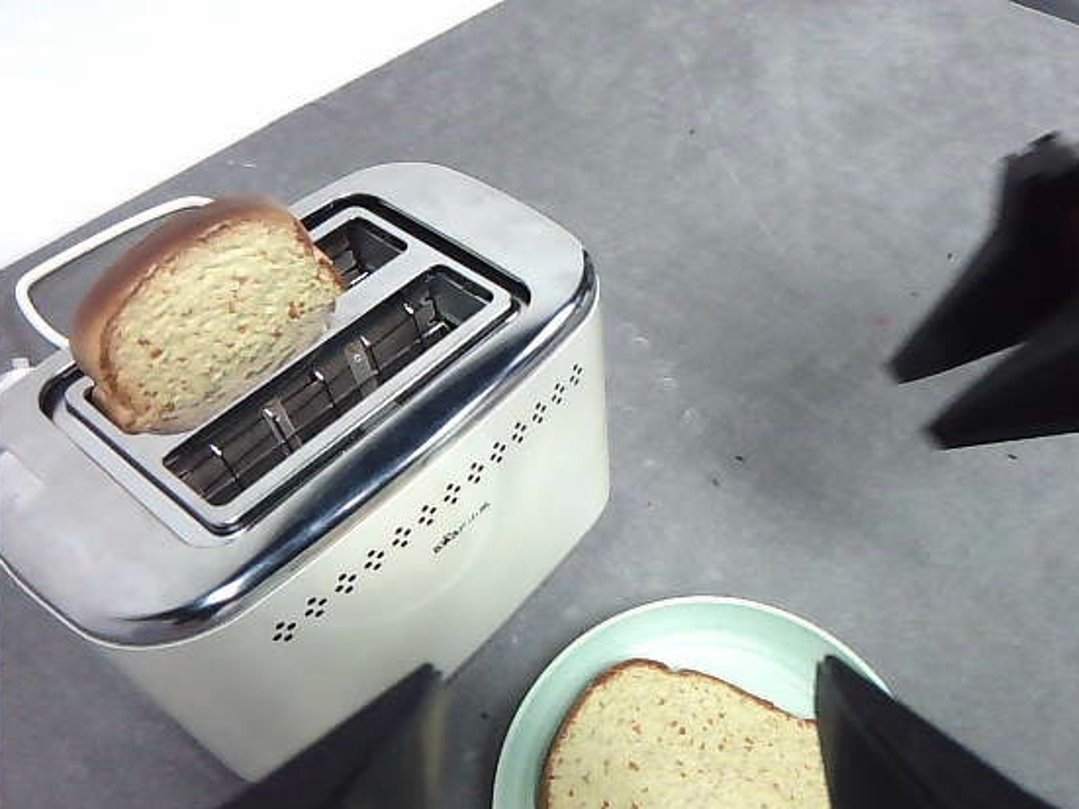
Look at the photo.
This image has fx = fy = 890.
What distance is there between the plate at <749, 645> and the bread at <228, 288>?
[A] 20.7 centimetres [B] 9.7 centimetres [C] 14.2 centimetres [D] 30.2 centimetres
[D] 30.2 centimetres
What's the distance to the toaster from the camera position?
[A] 51.9 centimetres [B] 30.3 centimetres
[B] 30.3 centimetres
What's the depth to the bread at <228, 288>?
[A] 9.0 centimetres [B] 35.0 centimetres [C] 14.2 centimetres [D] 22.3 centimetres
[B] 35.0 centimetres
How long is it, the bread at <228, 288>?
[A] 84.4 centimetres [B] 41.5 centimetres [C] 10.0 centimetres [D] 20.4 centimetres
[C] 10.0 centimetres
